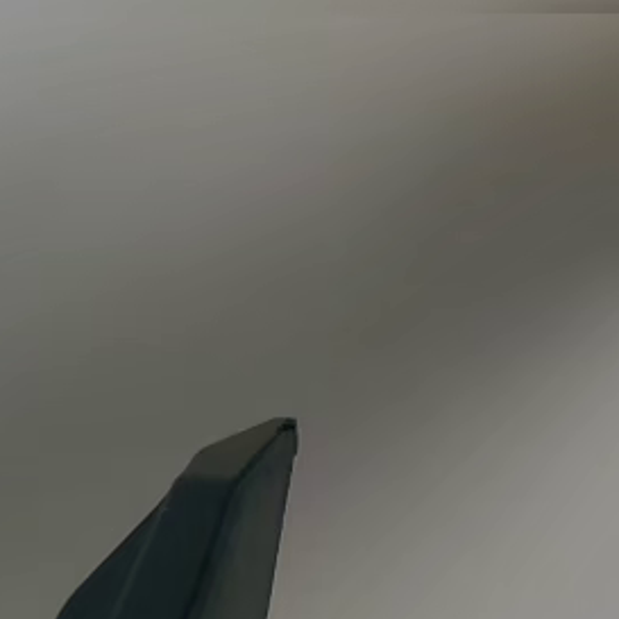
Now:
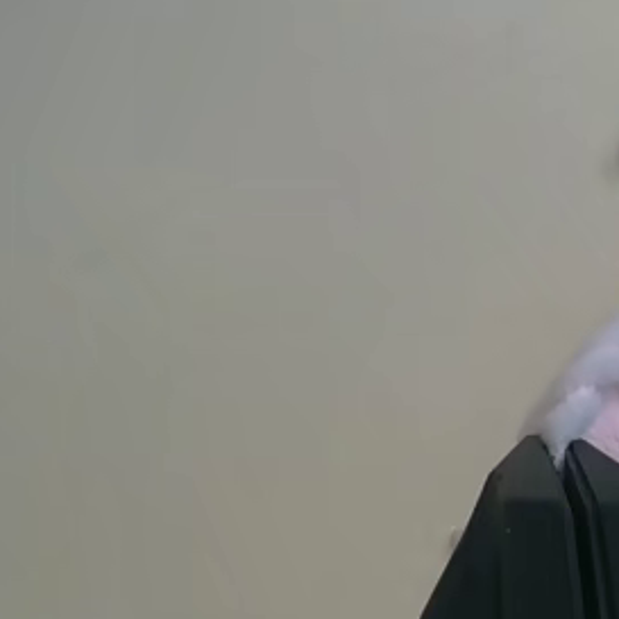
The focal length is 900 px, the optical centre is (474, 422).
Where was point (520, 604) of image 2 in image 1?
on the gripper
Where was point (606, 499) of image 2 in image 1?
on the gripper
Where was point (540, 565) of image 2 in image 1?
on the gripper
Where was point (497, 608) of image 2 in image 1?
on the gripper
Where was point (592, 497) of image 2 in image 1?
on the gripper
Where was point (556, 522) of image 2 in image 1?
on the gripper
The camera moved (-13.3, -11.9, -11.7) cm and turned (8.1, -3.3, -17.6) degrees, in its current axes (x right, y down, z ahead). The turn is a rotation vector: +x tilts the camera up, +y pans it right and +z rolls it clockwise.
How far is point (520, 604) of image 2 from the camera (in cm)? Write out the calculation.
In image 1: it moves with the camera, so can't triangulate
Depth: about 9.2 cm
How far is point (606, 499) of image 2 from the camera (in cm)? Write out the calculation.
In image 1: it moves with the camera, so can't triangulate
Depth: about 10.9 cm
